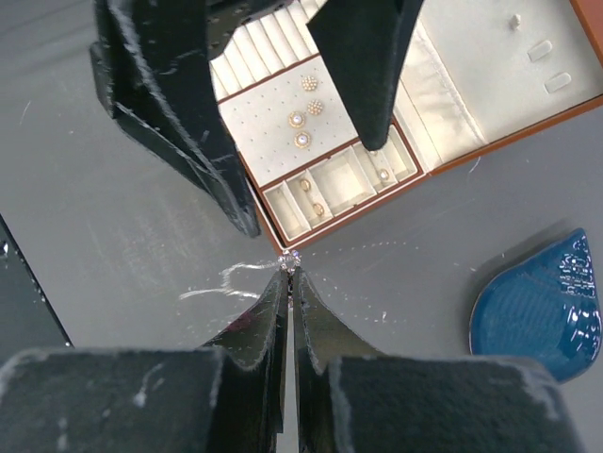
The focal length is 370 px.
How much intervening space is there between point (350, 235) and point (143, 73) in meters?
0.348

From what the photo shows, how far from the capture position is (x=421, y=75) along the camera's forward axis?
34.7cm

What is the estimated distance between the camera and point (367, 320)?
0.424 m

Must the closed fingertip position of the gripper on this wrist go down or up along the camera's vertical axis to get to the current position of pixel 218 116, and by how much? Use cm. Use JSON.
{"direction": "up", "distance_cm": 5.8}

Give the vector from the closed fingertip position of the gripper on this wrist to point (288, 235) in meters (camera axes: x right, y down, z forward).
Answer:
(-0.008, -0.015, 0.209)

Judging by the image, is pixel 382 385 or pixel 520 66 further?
pixel 520 66

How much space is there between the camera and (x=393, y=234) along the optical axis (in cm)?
43.0

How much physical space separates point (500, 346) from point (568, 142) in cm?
26.8

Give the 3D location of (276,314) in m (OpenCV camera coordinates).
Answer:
(-0.007, 0.023, 0.099)

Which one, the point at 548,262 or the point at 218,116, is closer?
the point at 218,116

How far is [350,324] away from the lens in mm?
422

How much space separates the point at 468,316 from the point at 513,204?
14.7 centimetres

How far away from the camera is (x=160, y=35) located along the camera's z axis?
8.4 centimetres

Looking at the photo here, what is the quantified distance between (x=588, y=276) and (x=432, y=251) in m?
0.183

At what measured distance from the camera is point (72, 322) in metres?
0.390

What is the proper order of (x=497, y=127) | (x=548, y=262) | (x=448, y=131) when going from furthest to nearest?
(x=548, y=262) → (x=448, y=131) → (x=497, y=127)

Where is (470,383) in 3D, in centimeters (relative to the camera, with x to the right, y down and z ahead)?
(1.5, 1.4, 3.2)

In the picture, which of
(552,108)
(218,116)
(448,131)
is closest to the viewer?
(218,116)

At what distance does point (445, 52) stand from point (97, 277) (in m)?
0.408

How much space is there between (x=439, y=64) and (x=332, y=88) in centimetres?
10.0

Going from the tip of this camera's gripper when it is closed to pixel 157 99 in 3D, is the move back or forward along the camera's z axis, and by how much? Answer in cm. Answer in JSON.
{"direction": "back", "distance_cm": 4.5}

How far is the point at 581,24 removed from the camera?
0.720 feet

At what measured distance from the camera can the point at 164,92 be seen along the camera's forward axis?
0.329ft

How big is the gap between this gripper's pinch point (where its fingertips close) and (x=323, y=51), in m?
0.127

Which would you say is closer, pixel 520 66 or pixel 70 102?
pixel 520 66

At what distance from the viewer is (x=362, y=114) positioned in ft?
0.663

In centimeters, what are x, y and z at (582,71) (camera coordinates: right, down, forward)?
(18.4, -10.4, 23.9)
